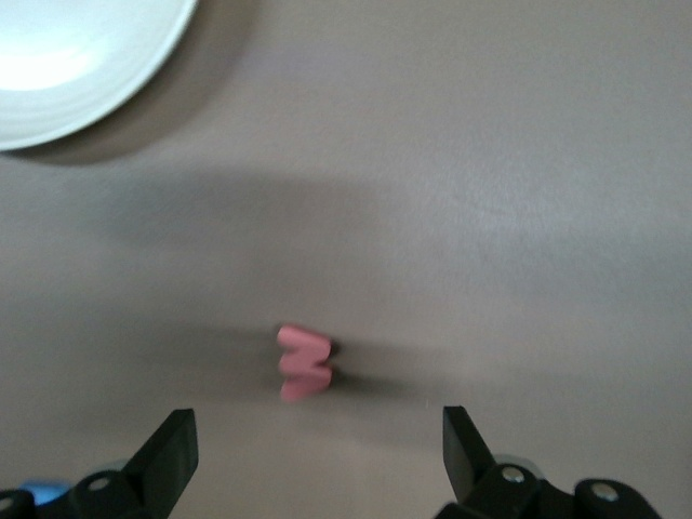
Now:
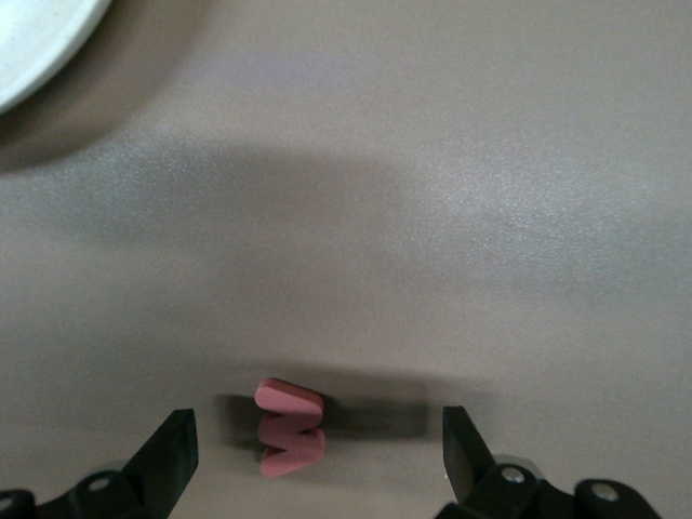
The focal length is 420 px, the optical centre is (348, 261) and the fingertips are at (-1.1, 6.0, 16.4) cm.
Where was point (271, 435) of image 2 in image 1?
[289, 367]
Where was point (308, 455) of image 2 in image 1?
[319, 382]
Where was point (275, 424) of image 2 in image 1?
[292, 359]
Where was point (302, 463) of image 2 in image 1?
[313, 388]
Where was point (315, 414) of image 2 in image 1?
[324, 352]
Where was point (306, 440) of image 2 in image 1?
[317, 371]
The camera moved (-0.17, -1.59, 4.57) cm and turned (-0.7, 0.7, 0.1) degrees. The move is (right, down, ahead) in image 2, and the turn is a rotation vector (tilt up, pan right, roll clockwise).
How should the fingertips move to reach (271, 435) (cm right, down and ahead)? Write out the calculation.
In image 1: (289, 367)
Lens distortion: small
Corrected for the turn = (289, 367) rotated by (0.7, -0.7, -0.1) degrees = (284, 362)
Disparity in y = 362 − 435 = -73 px
Pixels from centre = 362 − 261 = 101 px
Depth = (focal length × move down − pixels from centre × move ahead) ÷ disparity = (420 × (-1.59) − 101 × 4.57) ÷ (-73) = (-667.8 − 461.57) ÷ (-73) = -1129.37 ÷ (-73) = 15.5 cm
Right of the camera = (x − centre x) × depth ÷ focal length = (271 − 348) × 15.5 ÷ 420 = -2.8 cm
Down from the camera = (y − centre y) × depth ÷ focal length = (435 − 261) × 15.5 ÷ 420 = 6.4 cm
Offset = (right, down, depth) − fingertips = (-2.8, 6.4, 15.5) − (-1.1, 6.0, 16.4) = (-1.7, 0.4, -0.9) cm
Is that point where the fingertips would close? yes
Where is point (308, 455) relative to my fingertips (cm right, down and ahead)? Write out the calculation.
In image 1: (319, 382)
Lens distortion: small
Corrected for the turn = (319, 382) rotated by (0.7, -0.7, -0.1) degrees = (314, 377)
Disparity in y = 377 − 455 = -78 px
Pixels from centre = 377 − 261 = 116 px
Depth = (focal length × move down − pixels from centre × move ahead) ÷ disparity = (420 × (-1.59) − 116 × 4.57) ÷ (-78) = (-667.8 − 530.12) ÷ (-78) = -1197.92 ÷ (-78) = 15.4 cm
Right of the camera = (x − centre x) × depth ÷ focal length = (308 − 348) × 15.4 ÷ 420 = -1.5 cm
Down from the camera = (y − centre y) × depth ÷ focal length = (455 − 261) × 15.4 ÷ 420 = 7.1 cm
Offset = (right, down, depth) − fingertips = (-1.5, 7.1, 15.4) − (-1.1, 6.0, 16.4) = (-0.4, 1.1, -1.0) cm
Is that point where the fingertips would close? maybe
